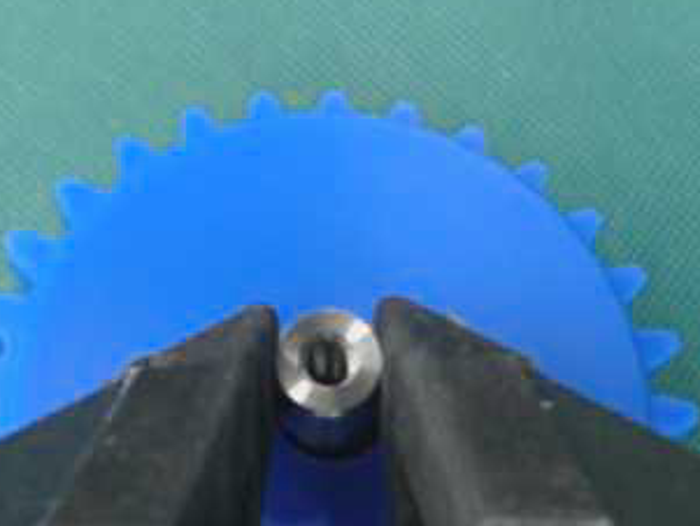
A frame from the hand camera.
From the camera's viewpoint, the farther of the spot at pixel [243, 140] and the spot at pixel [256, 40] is the spot at pixel [256, 40].
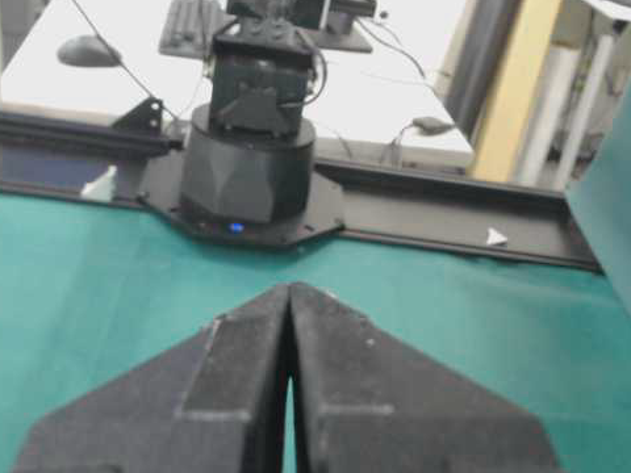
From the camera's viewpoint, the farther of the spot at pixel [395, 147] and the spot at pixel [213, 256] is the spot at pixel [395, 147].
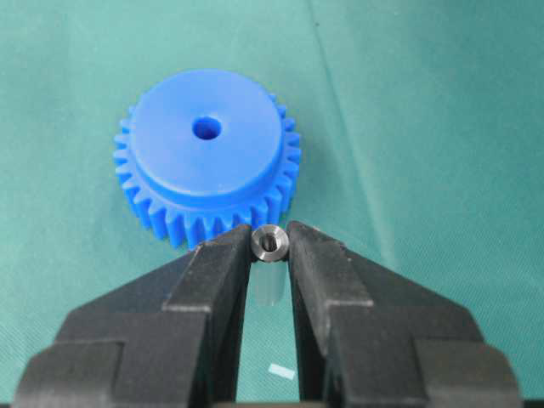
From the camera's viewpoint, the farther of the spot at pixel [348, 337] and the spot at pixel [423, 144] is the spot at pixel [423, 144].
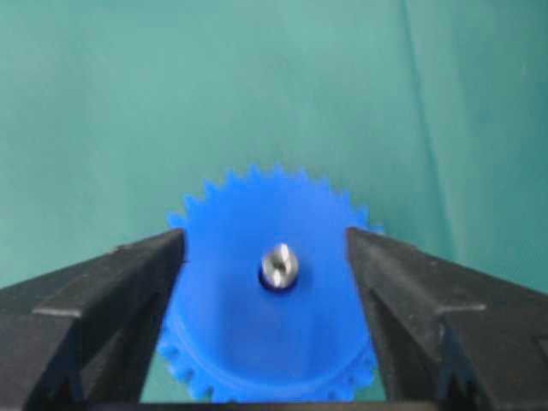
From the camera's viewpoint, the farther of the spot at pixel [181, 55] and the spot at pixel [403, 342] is the spot at pixel [181, 55].
